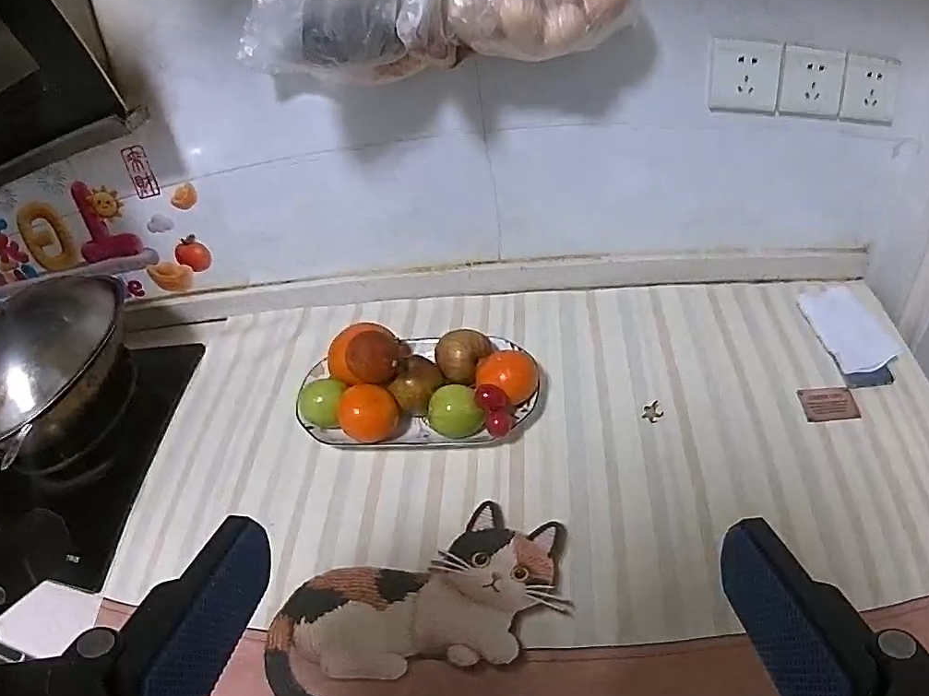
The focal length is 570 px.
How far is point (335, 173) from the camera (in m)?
0.67
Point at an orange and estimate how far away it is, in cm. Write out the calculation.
Pixel: (366, 406)
Edges: (338, 413), (400, 413)
Apparent size = 400 - 338 = 62 px
Real size ≈ 6.5 cm
Distance from the camera = focal length * real size / apparent size = 570 * 6.5 / 62 = 59.8 cm
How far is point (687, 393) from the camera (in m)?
0.62
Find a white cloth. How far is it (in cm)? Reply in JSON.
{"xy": [848, 328], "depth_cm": 63.6}
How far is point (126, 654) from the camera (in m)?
0.07
